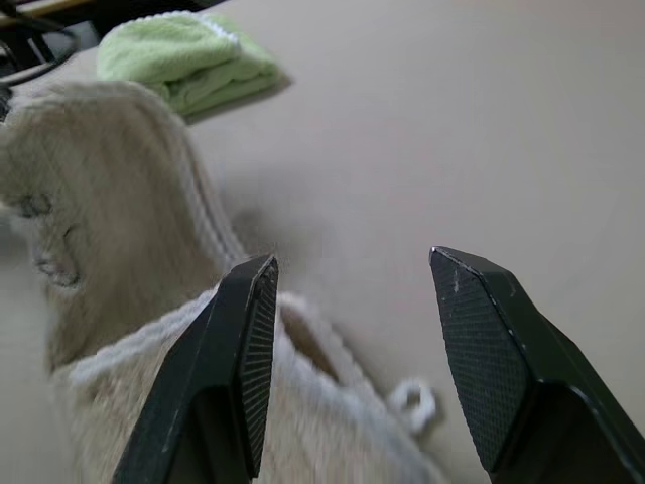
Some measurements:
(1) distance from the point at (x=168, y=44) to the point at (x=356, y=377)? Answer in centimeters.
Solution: Best guess: 37.7 cm.
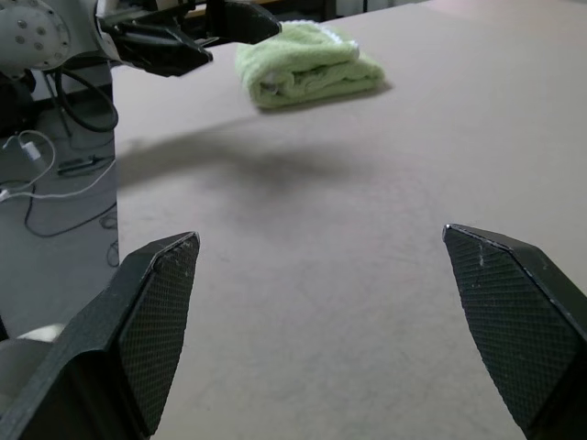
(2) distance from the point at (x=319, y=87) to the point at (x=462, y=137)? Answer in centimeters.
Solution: Best guess: 16.7 cm.
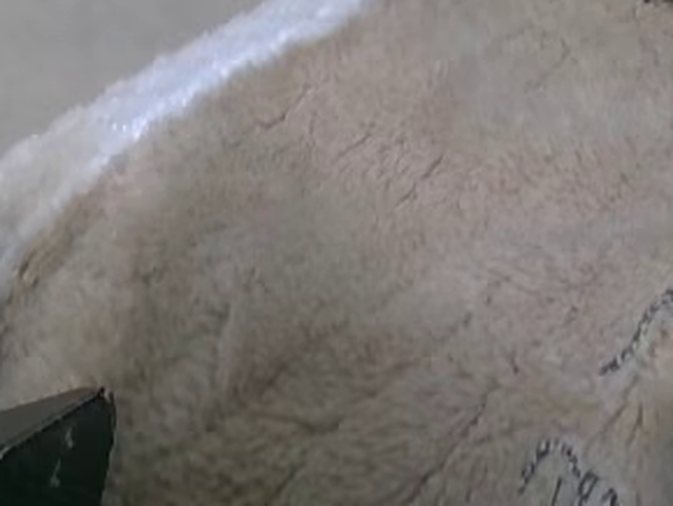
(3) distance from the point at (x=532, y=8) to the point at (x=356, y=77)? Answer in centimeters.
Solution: Best guess: 4.4 cm.
